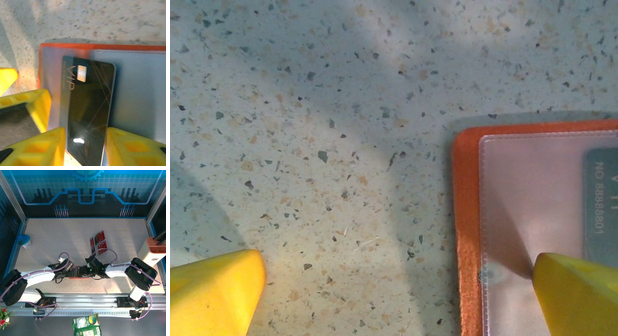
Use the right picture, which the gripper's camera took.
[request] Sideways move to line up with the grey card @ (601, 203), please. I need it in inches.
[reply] right by 3.0
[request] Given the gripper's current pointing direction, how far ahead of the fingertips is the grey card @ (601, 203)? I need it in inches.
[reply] 0.8
